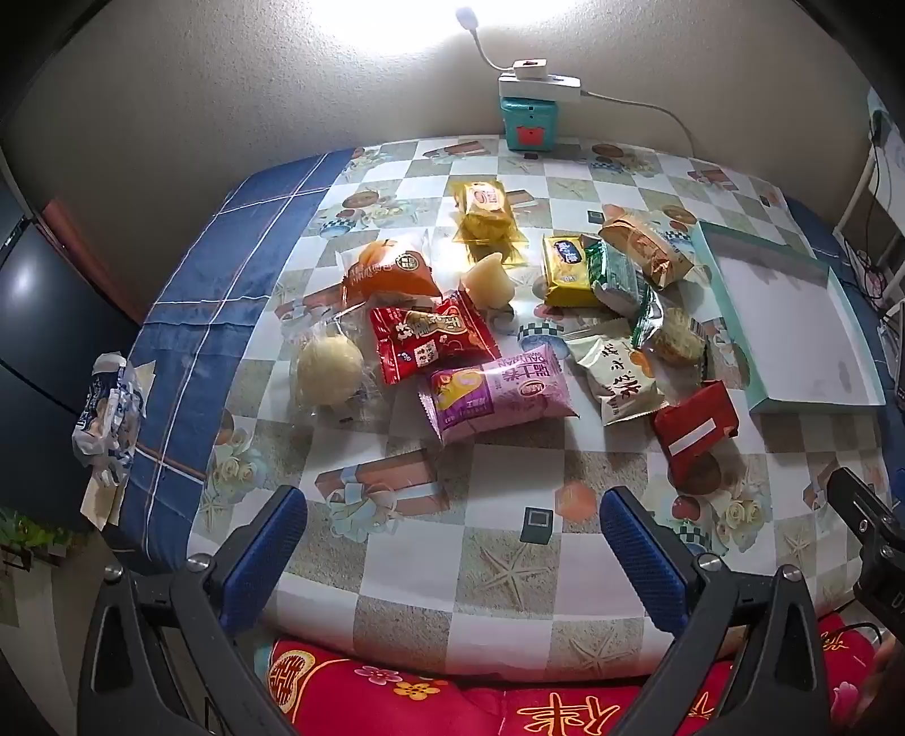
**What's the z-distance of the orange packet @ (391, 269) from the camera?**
28 centimeters.

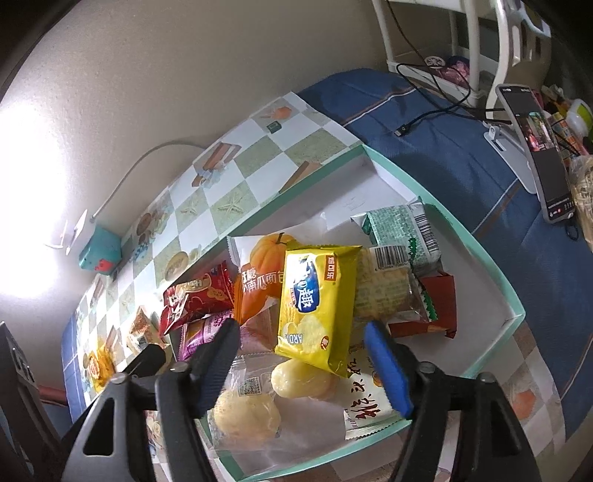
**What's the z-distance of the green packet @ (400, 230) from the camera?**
17 centimeters.

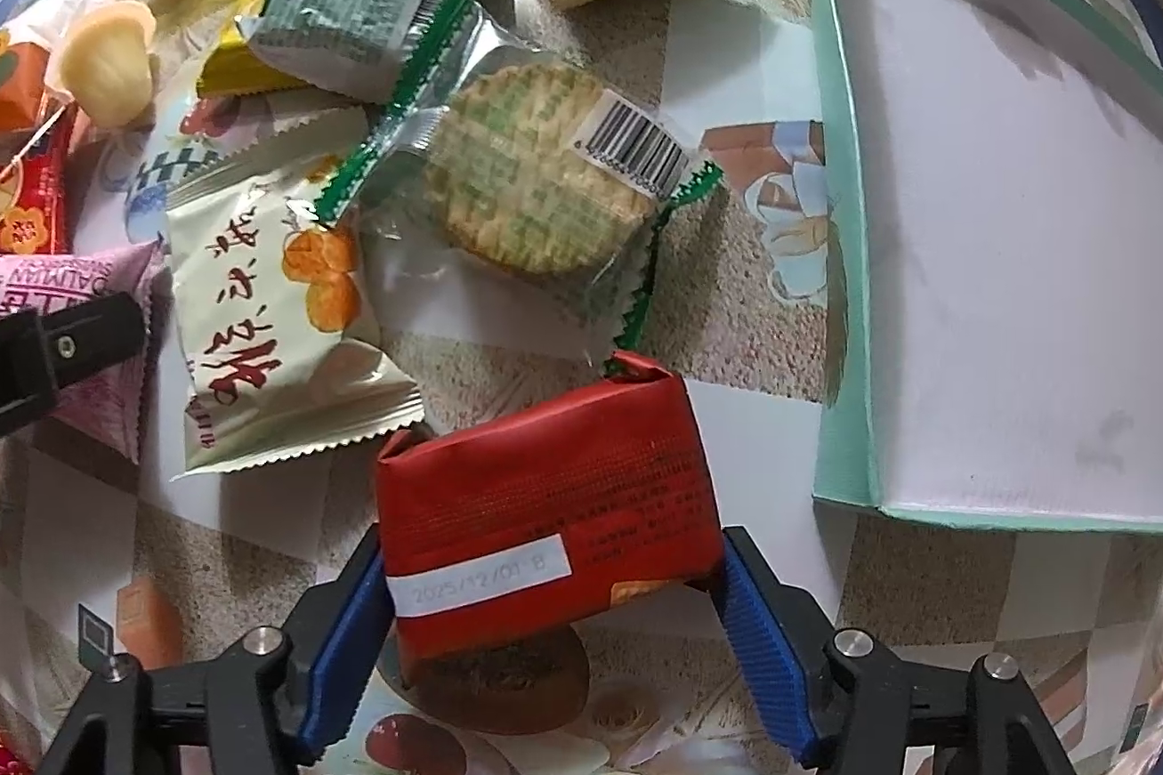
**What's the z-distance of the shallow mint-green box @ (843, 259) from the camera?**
11 centimeters.

